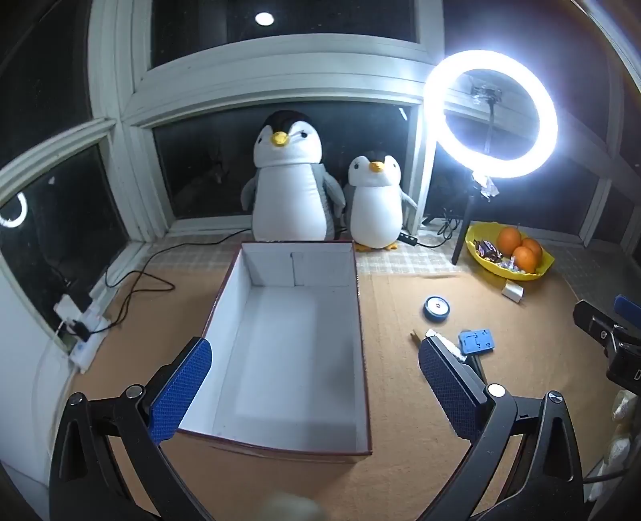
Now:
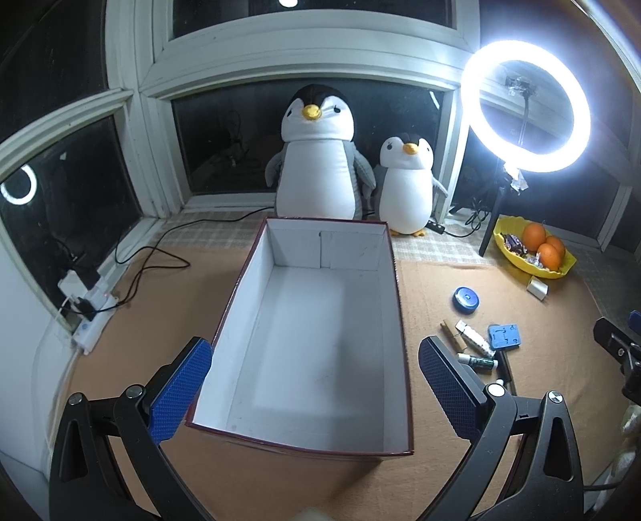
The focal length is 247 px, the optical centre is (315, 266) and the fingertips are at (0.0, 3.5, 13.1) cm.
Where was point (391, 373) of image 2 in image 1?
[358, 382]
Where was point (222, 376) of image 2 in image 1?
[206, 388]
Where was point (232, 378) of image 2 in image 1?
[215, 390]
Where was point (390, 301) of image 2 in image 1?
[354, 316]
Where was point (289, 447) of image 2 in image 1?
[273, 450]
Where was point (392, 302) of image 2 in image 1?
[355, 317]
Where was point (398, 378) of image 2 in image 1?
[361, 387]
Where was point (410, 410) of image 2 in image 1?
[366, 416]
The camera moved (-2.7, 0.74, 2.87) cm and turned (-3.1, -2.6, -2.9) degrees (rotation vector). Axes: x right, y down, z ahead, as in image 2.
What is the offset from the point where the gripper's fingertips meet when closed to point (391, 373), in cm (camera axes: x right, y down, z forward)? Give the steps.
In image 1: (358, 382)
Lens distortion: too large to triangulate
Depth ≈ 24.5 cm
Right of the camera ≈ 8.3 cm
Down from the camera ≈ 11.8 cm
Offset = (right, down, depth) − fingertips = (8.3, 11.8, 24.5) − (0.0, 3.5, 13.1) = (8.3, 8.3, 11.4) cm
Would the fingertips close on that exact spot? no
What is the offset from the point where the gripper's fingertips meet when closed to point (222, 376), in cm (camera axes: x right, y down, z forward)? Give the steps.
In image 1: (206, 388)
Lens distortion: too large to triangulate
Depth ≈ 23.3 cm
Right of the camera ≈ -10.1 cm
Down from the camera ≈ 11.8 cm
Offset = (right, down, depth) − fingertips = (-10.1, 11.8, 23.3) − (0.0, 3.5, 13.1) = (-10.1, 8.3, 10.2) cm
Would the fingertips close on that exact spot? no
